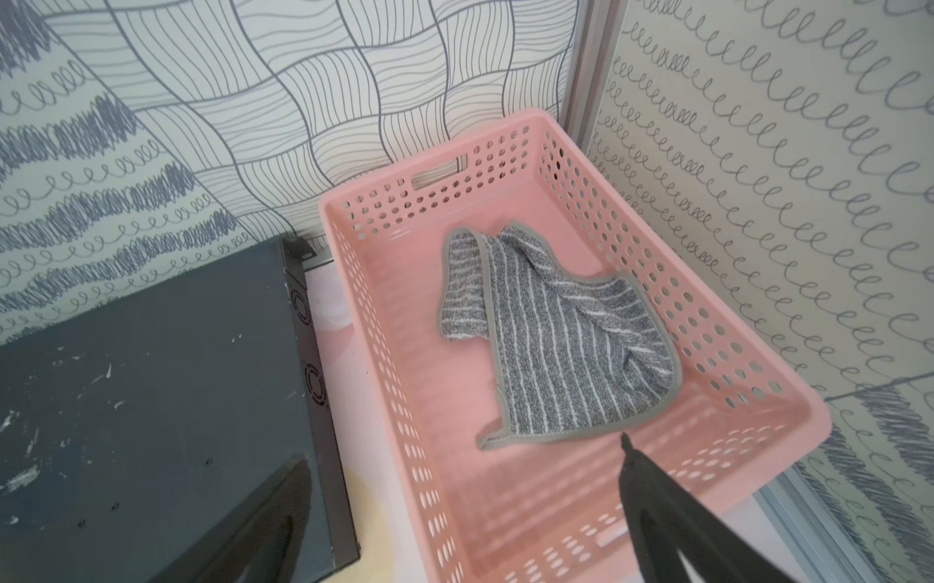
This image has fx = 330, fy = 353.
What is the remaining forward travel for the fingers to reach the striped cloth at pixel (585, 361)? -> 17.7 centimetres
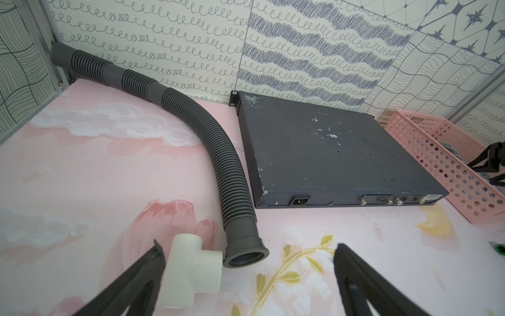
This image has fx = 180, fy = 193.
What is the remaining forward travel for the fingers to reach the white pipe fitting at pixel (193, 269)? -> 5.2 centimetres
